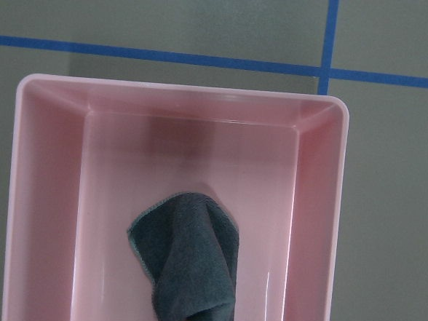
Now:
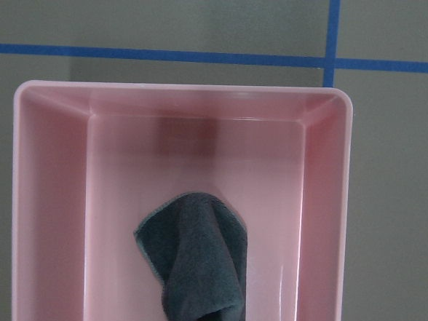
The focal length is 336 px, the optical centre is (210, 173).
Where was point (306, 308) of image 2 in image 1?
[293, 309]
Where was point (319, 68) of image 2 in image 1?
[314, 77]
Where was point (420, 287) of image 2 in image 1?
[402, 291]
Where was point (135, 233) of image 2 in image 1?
[128, 231]
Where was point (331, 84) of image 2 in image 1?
[325, 93]
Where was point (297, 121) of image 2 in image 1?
[291, 126]
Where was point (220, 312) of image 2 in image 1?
[211, 310]
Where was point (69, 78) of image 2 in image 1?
[68, 74]
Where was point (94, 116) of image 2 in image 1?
[91, 112]
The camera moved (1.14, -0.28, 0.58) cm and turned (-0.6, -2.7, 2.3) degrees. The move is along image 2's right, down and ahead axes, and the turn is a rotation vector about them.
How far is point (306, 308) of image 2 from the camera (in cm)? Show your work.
Match in image 1: (293, 309)
Lens distortion: small
Corrected for the turn = (293, 309) rotated by (0.6, 2.7, -2.3) degrees = (315, 303)
Shift in x = 315 - 306 = 9 px, too small to triangulate
Depth ≈ 31.9 cm
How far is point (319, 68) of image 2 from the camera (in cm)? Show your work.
Match in image 1: (314, 77)
Lens distortion: small
Corrected for the turn = (314, 77) rotated by (0.6, 2.7, -2.3) degrees = (328, 67)
Shift in x = 328 - 319 = 9 px, too small to triangulate
Depth ≈ 33.2 cm
